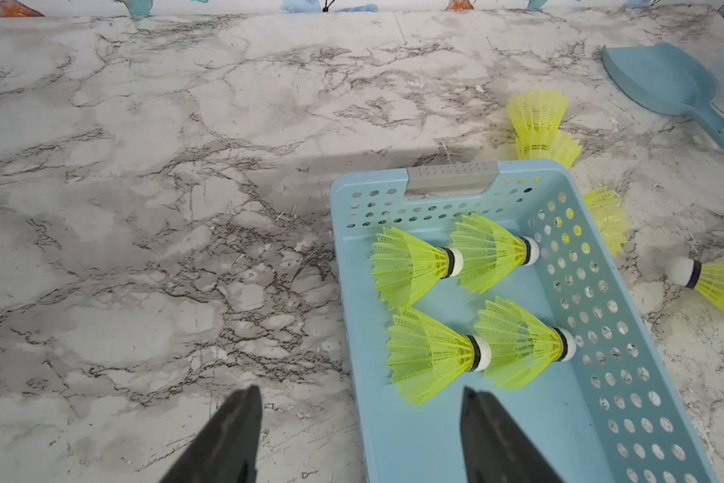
Input: What is the lateral distance, with direction, from the gripper tips to the neon yellow shuttlecock at (529, 344)? [cm]
Output: 13.4 centimeters right
Input: What is the lateral distance, with direction, from the gripper tips to the pale blue storage box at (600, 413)? [cm]
Output: 19.4 centimeters right
Input: In the wrist camera's image, what's the vertical gap between the pale blue storage box and the gripper's pointing direction? [cm]
Output: 20.0 centimeters down
